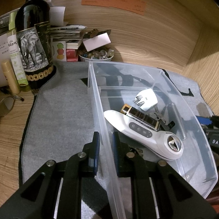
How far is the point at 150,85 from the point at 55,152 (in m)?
0.241

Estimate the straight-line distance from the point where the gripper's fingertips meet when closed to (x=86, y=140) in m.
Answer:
0.043

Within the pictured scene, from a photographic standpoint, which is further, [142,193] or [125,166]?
[125,166]

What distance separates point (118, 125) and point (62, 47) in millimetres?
220

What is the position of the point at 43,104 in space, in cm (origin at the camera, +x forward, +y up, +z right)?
(17.6, 1.0, -13.0)

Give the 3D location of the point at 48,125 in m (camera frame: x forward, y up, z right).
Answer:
(0.157, -0.028, -0.106)

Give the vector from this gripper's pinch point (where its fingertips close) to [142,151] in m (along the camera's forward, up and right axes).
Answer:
(0.018, -0.032, 0.057)

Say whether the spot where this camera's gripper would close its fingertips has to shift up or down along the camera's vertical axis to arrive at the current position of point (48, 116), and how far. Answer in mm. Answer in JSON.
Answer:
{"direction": "up", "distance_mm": 22}

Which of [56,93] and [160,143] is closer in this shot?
[160,143]

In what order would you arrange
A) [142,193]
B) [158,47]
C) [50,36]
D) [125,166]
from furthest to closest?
[158,47]
[50,36]
[125,166]
[142,193]

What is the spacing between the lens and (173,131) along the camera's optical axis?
182mm

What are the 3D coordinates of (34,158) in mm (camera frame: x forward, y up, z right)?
(116, -77, -117)

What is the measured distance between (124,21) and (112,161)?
1.239ft

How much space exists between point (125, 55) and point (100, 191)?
40.8cm

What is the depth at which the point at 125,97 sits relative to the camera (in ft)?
0.754

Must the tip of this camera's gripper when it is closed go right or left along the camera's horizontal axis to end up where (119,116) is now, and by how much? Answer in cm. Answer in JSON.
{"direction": "right", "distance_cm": 2.0}

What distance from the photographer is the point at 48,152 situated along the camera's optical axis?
0.423 ft

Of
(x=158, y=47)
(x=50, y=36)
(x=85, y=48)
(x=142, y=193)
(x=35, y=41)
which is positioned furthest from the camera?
(x=158, y=47)

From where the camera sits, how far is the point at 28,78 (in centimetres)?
15.7

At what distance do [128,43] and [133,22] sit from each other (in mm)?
87

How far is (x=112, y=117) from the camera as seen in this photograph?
0.545 ft

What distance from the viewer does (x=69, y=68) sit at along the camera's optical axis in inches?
9.10

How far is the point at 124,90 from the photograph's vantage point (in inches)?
9.13

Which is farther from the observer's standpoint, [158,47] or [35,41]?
[158,47]

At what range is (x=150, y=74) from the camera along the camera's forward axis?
0.206 metres

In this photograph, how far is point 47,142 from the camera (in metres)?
0.139

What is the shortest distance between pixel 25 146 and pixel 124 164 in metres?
0.162
